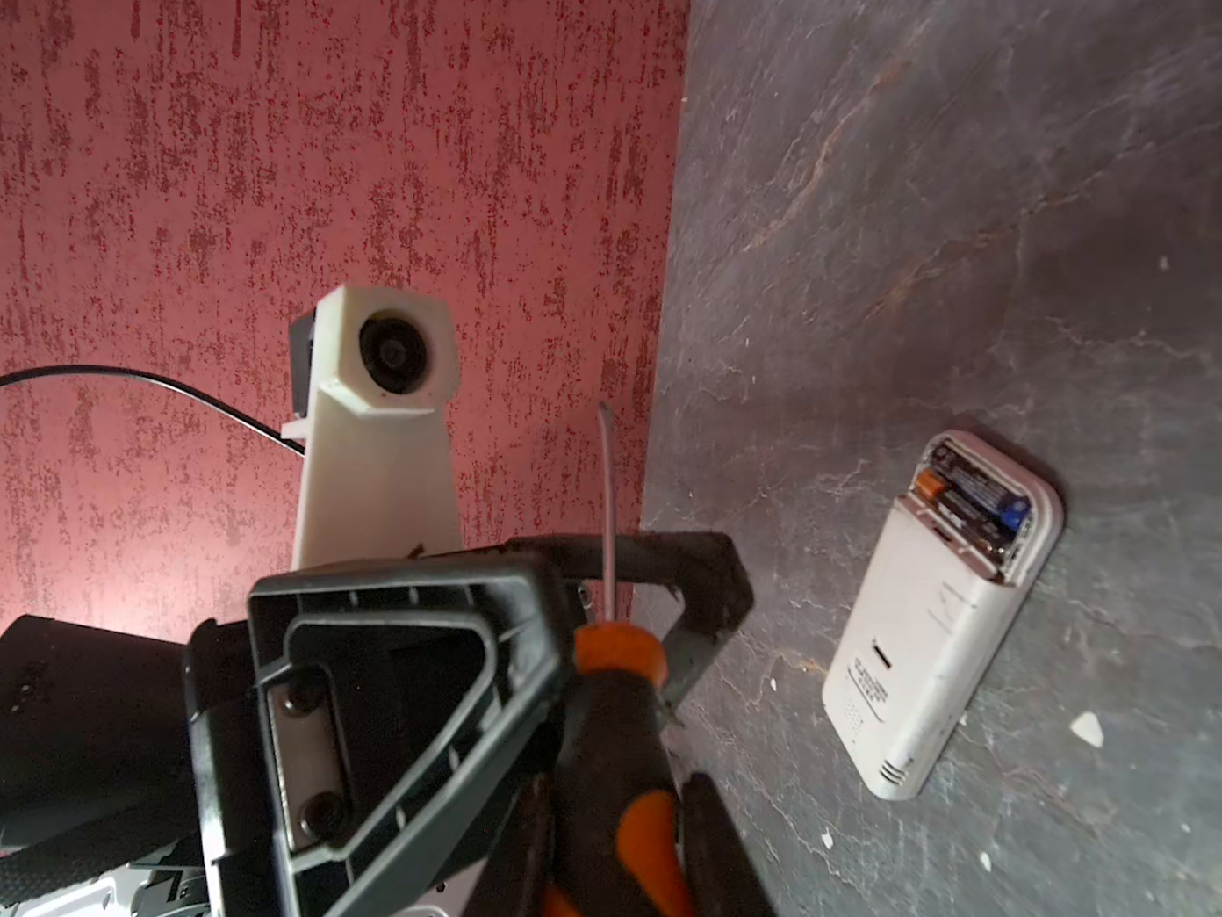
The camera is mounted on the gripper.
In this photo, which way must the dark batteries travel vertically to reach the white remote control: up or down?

down

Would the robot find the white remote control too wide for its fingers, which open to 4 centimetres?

yep

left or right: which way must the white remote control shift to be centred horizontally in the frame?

left

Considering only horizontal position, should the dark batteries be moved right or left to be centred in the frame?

left

